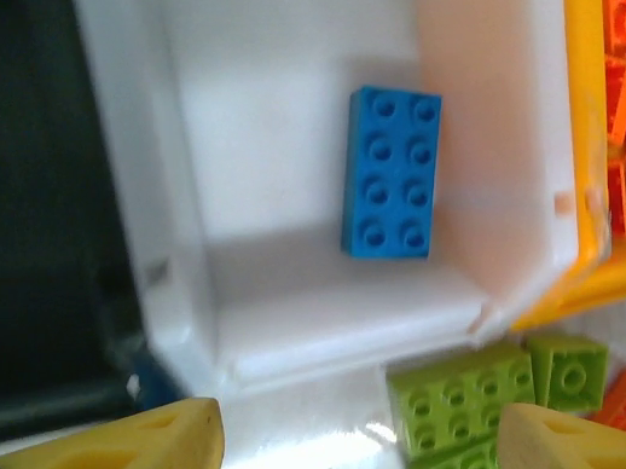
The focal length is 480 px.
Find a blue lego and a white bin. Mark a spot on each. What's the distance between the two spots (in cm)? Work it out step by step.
Blue lego: pixel (394, 122), depth ~ 17.9 cm
White bin: pixel (227, 59), depth ~ 17.9 cm
Difference across the image ~ 6.7 cm
Depth difference = 17.9 - 17.9 = 0.0 cm
Straight-line distance = sqrt(difference across the image**2 + depth difference**2) = sqrt(6.7**2 + 0.0**2) = 6.7 cm
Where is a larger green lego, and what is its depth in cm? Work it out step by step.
Pixel: (451, 400)
Edge pixels: (401, 418), (532, 379)
Size in pixels = sqrt((532 - 401)**2 + (418 - 379)**2) = 137 px
Actual size ~ 6.2 cm
Distance from the camera = focal length * actual size / size in pixels = 480 * 6.2 / 137 = 21.7 cm
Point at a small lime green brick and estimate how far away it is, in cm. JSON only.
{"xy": [568, 362], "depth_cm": 21.8}
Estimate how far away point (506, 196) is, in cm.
15.1
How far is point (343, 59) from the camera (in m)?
0.190
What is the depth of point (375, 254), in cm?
18.4
